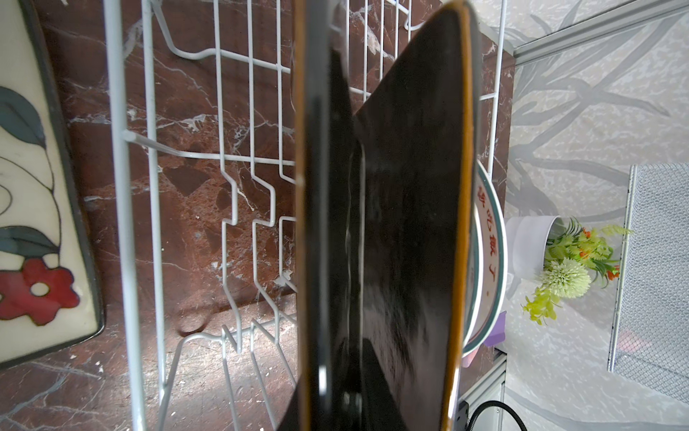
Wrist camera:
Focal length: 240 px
I'm trying to tell which is farther from the camera, the point at (261, 320) or the point at (61, 40). Answer in a sentence.
=> Out of the point at (261, 320) and the point at (61, 40), the one further from the camera is the point at (261, 320).
How far does the camera sit from the point at (247, 296), in mm? Answer in a sentence.
=> The point at (247, 296) has a depth from the camera of 246mm.
From where the camera stands, is the point at (179, 65) or the point at (476, 109) closer? Answer in a sentence.
=> The point at (179, 65) and the point at (476, 109) differ in depth, and the closer of them is the point at (476, 109).
Along the viewing direction, how far away is the point at (169, 157), in mm? Answer in a sentence.
=> The image puts the point at (169, 157) at a depth of 200mm.
Report the depth value at the point at (170, 157). Answer in mm. Answer in a sentence.
=> The camera sees the point at (170, 157) at a depth of 200mm.
